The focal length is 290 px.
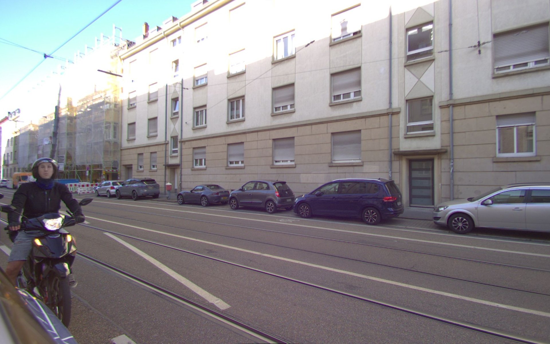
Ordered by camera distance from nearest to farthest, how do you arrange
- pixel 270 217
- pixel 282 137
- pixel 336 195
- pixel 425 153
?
pixel 336 195 → pixel 270 217 → pixel 425 153 → pixel 282 137

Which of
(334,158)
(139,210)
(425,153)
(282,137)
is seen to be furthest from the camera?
(282,137)

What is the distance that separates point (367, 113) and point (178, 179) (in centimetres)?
1670

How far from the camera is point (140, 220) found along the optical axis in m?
10.6

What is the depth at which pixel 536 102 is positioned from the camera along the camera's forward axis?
10539 millimetres

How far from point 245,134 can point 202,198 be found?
5543 mm

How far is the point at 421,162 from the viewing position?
13.4 meters

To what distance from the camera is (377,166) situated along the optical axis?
14.1 meters

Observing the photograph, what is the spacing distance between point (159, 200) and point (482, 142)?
19.0m

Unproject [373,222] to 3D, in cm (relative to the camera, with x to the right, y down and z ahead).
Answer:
(369, 177, 1026)

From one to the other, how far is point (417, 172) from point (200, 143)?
15.6 metres

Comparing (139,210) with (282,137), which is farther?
(282,137)

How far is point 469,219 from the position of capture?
8592mm

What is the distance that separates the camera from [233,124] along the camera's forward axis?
67.1ft

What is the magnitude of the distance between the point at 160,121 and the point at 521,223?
25950mm

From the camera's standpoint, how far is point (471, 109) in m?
11.7

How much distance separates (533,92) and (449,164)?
3674 mm

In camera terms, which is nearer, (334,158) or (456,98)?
(456,98)

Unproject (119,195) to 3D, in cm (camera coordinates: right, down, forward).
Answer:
(-1207, 193, 2277)

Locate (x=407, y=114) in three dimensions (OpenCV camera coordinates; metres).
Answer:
(6.45, -2.59, 13.45)

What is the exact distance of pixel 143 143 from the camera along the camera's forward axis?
92.9 feet

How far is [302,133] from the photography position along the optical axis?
55.0 ft
